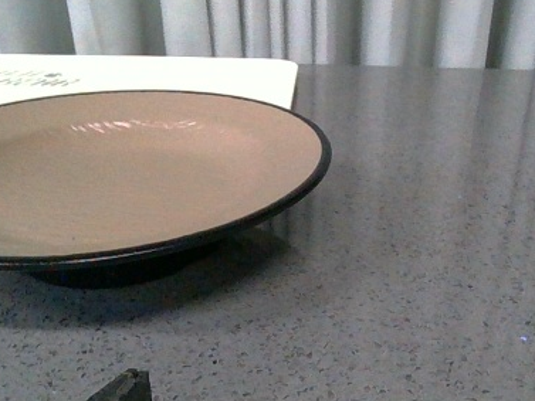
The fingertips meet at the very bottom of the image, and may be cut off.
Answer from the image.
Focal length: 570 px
Would you need to slide right to line up with the plate at (115, 176)? Write 1 for yes and 0 for no.
0

The plate at (115, 176): how far in front of the fingers, along the direction the hand points in metres? Just the number.
0.218

